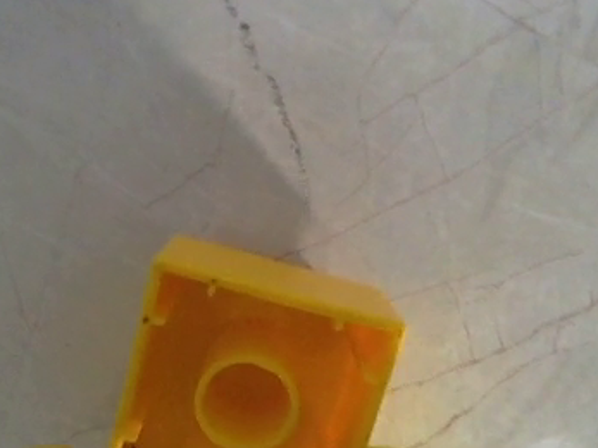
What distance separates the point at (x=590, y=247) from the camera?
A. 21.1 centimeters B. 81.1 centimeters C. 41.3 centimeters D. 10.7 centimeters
D. 10.7 centimeters

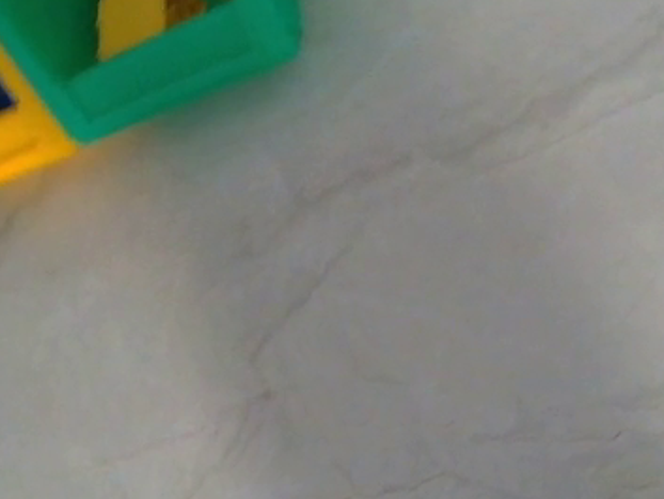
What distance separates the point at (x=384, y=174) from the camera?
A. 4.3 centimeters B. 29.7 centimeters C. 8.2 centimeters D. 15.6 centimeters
B. 29.7 centimeters

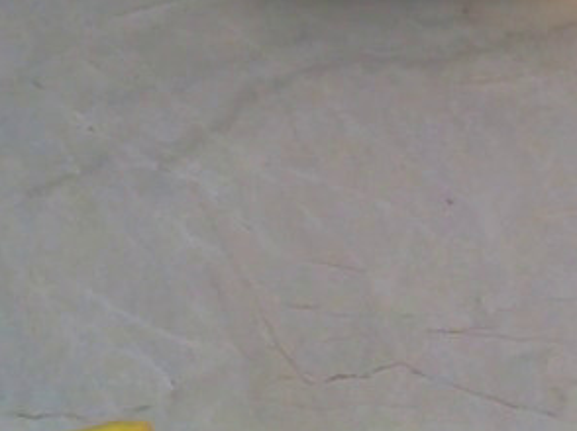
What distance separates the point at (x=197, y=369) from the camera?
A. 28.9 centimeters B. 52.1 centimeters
A. 28.9 centimeters

